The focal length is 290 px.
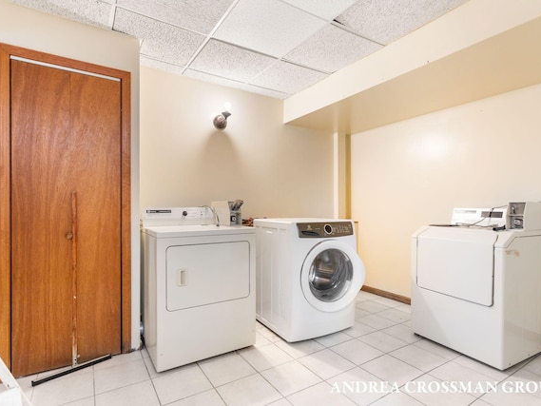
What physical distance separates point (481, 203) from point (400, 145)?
111 centimetres

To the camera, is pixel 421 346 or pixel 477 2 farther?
pixel 421 346

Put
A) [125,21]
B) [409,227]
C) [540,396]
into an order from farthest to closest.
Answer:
[409,227] → [125,21] → [540,396]

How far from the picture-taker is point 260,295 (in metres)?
2.84

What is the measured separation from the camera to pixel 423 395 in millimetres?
1748

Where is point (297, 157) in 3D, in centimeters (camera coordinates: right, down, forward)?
(35, -59, 383)

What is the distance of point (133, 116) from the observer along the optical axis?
7.60 feet

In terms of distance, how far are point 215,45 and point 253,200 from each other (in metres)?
1.64

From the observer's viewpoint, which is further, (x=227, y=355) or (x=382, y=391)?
(x=227, y=355)

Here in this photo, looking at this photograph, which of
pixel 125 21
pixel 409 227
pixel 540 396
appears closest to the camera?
pixel 540 396

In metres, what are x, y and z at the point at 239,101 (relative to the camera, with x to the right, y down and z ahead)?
(-0.35, -1.15, 3.35)

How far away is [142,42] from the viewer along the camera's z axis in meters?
2.40

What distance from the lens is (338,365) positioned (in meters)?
2.09

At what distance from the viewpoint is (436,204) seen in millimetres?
3118

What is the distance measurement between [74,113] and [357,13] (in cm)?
208

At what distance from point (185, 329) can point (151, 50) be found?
88.3 inches

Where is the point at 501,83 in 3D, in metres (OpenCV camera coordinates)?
(1.89, -0.98, 2.36)

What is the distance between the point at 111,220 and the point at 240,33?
1.71 metres

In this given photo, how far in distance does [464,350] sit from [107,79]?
3.33 metres

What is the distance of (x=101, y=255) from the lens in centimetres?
219

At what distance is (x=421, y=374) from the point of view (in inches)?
77.3

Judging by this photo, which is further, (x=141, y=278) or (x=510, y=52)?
(x=141, y=278)

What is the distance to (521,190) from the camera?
8.09 ft
